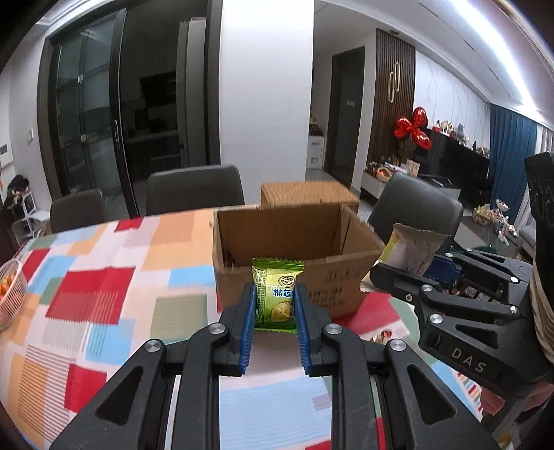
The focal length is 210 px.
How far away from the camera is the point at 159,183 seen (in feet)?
2.31

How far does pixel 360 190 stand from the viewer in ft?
8.61

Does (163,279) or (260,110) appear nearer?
(163,279)

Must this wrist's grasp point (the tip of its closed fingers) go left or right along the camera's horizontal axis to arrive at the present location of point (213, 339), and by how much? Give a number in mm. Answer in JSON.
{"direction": "left", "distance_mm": 23}

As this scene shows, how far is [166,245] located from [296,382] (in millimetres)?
447

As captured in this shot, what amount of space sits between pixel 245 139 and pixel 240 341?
139.4 centimetres

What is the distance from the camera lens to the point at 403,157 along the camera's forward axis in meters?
2.28

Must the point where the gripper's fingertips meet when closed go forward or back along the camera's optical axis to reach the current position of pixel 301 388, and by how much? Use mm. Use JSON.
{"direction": "forward", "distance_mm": 114}

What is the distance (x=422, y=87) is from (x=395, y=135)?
3.105ft

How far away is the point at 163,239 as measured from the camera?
0.53 meters

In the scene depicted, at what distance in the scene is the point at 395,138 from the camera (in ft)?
7.29

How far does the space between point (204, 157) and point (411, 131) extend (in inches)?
94.68

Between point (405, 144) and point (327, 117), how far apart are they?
4.987ft

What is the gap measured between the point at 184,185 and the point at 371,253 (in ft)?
2.27

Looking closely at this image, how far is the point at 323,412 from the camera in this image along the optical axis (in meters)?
0.21

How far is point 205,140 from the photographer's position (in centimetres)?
128.5

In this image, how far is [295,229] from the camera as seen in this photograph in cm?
39.5

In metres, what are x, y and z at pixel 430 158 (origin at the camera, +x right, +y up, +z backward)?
(2.353, 1.171, -2.417)

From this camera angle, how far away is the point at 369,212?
232.3 cm

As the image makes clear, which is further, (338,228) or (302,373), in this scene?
(338,228)

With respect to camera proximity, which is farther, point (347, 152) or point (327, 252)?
point (347, 152)

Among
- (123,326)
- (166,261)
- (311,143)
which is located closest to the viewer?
(123,326)

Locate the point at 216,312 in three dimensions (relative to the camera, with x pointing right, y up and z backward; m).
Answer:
(-0.104, -0.137, -0.355)

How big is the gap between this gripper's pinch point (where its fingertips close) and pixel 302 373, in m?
0.22

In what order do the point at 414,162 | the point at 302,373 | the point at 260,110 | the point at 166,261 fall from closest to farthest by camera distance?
1. the point at 302,373
2. the point at 166,261
3. the point at 260,110
4. the point at 414,162

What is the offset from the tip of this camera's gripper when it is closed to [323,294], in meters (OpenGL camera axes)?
(0.070, -0.050, -0.160)

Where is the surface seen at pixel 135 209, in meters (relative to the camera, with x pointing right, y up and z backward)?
(-1.117, 0.212, -1.439)
